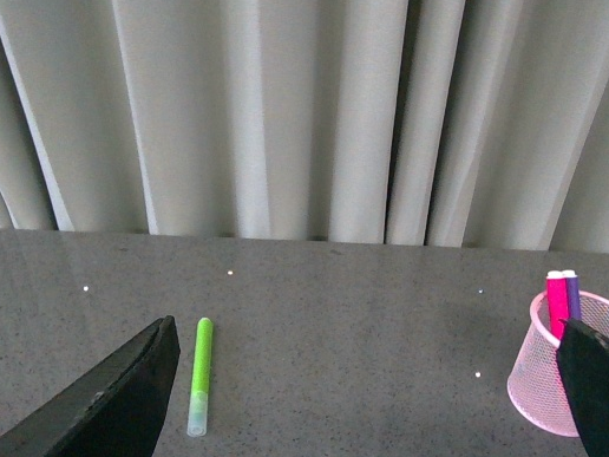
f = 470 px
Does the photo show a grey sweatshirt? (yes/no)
no
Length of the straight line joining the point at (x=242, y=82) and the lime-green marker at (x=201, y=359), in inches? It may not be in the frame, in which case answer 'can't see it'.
12.7 inches
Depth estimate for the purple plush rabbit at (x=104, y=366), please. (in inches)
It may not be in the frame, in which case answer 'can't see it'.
can't see it
